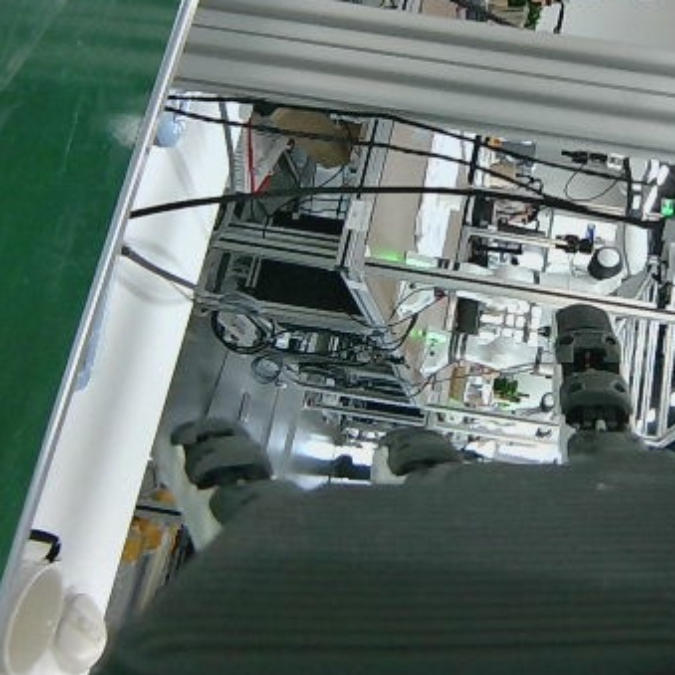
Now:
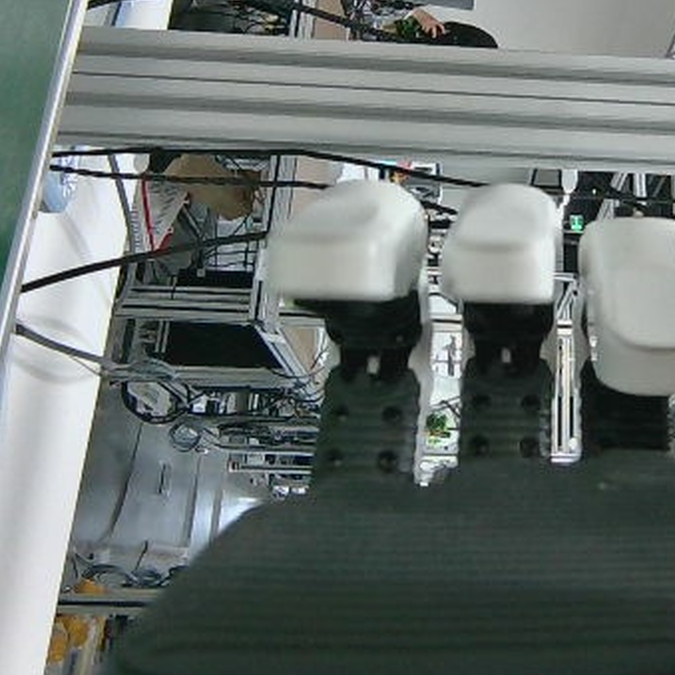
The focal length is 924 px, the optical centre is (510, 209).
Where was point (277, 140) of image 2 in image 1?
[376, 105]
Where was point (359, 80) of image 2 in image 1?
[451, 55]
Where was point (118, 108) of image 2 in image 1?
[232, 61]
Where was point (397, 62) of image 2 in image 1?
[487, 42]
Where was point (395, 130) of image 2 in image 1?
[479, 105]
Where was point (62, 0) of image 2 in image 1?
out of view
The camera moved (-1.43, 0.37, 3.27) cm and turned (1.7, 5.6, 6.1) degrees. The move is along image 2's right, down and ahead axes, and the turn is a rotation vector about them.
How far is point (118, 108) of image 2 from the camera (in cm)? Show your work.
Same point in image 1: (232, 61)
Lens distortion: small
With the camera's turn undone = (232, 61) rotated by (-1.7, -5.6, -6.1) degrees = (118, 120)
Disparity in y = 120 - 108 = 12 px
Pixels from centre = 120 - 209 = -89 px
Depth = (focal length * move down - pixels from centre * move ahead) / disparity = (924 * 0.37 - (-89) * 3.27) / 12 = (341.88 - (-291.03)) / 12 = 632.91 / 12 = 52.7 cm
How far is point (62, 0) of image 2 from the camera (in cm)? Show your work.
Same point in image 1: out of view, so can't triangulate
Depth by eye ~ 34.4 cm
